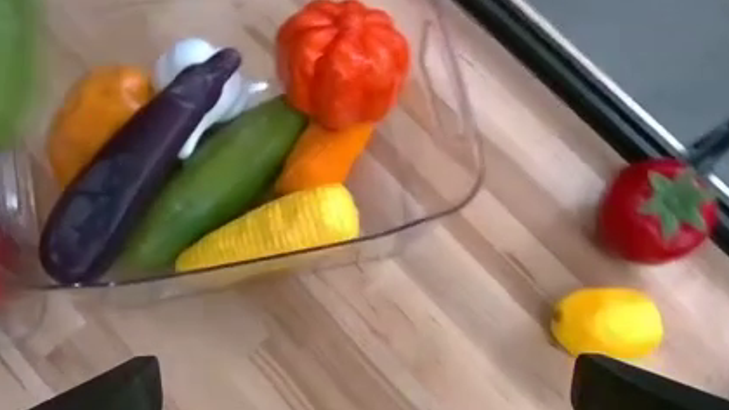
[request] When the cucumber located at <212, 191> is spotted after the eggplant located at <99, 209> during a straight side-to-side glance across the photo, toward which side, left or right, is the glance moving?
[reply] right
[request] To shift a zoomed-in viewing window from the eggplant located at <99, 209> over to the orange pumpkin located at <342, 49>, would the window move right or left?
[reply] right
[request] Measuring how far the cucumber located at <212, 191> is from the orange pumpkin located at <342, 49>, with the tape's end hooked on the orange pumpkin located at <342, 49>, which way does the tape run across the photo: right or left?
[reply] left
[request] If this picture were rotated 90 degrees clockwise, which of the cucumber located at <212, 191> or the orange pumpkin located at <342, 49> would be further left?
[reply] the cucumber
